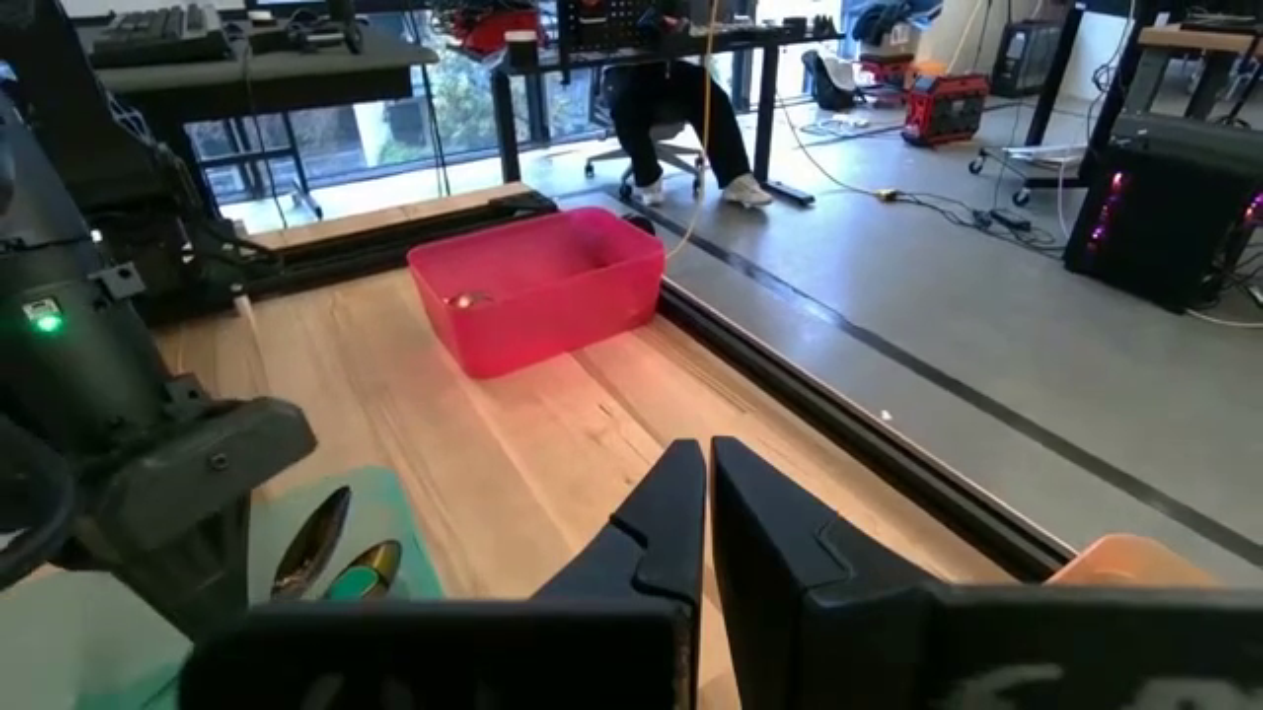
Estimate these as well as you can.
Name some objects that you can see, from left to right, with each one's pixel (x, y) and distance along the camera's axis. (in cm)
- translucent green tray: [81, 639]; 26.8 cm
- black desk: [170, 97]; 78.2 cm
- black keyboard: [174, 34]; 85.7 cm
- pink plastic bin: [502, 300]; 45.7 cm
- office chair: [669, 123]; 307.1 cm
- red toolbox: [885, 70]; 460.5 cm
- red toolbox: [944, 109]; 380.3 cm
- black computer tower: [1027, 48]; 437.7 cm
- orange plastic object: [1114, 559]; 26.6 cm
- black computer tower: [1165, 229]; 223.1 cm

